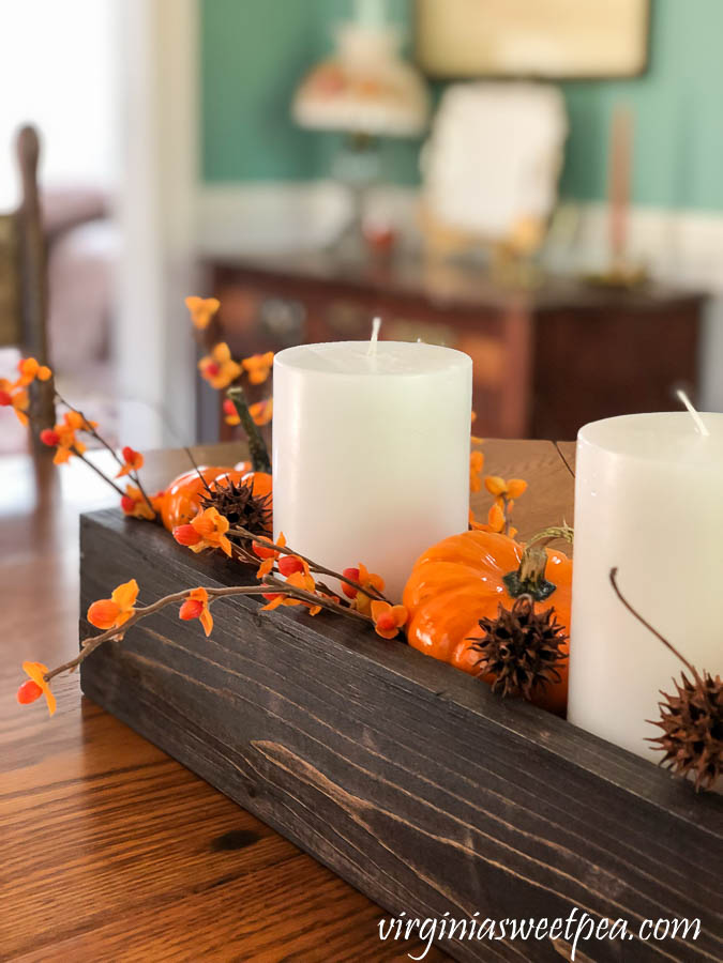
1. Please identify which of the orange pumpkin seen at <480, 595> and the table lamp is nearest the camera.
orange pumpkin
2. What is the distance between the white pillar candle seen at <370, 453> and the table lamp seen at <363, 105>, measured point to point (cm)? Number only.
251.4
3. From where the camera is, is the spot at pixel <622, 213> the more distant one compared to the spiky seed pod seen at <521, 648>? Return a boolean.
True
